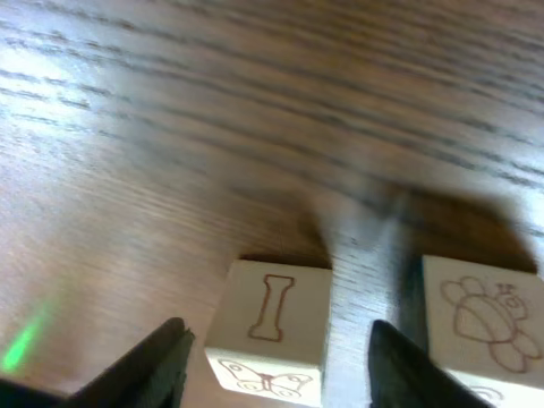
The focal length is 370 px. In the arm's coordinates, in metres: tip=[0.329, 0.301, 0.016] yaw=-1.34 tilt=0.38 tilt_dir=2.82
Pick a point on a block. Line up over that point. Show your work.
Block: at (268, 332)
Where the gripper would land: (274, 337)
Error right in the image ≈ -0.002 m
Error up in the image ≈ 0.001 m
Image right, in the arm's axes = (cos(yaw), sin(yaw)) = (cos(-1.34), sin(-1.34)) = (0.229, -0.973)
Image up, in the arm's axes = (-sin(yaw), cos(yaw)) = (0.973, 0.229)
Move = error right · image right + error up · image up = -0.002 · (0.229, -0.973) + 0.001 · (0.973, 0.229) = (0.001, 0.002) m
Target = tip + move = (0.329, 0.301) + (0.001, 0.002) = (0.330, 0.303) m
Length of the move = √(0.001² + 0.002²) = 0.002 m
Lined up already (within 0.02 m)? 0.002 < 0.02, so yes
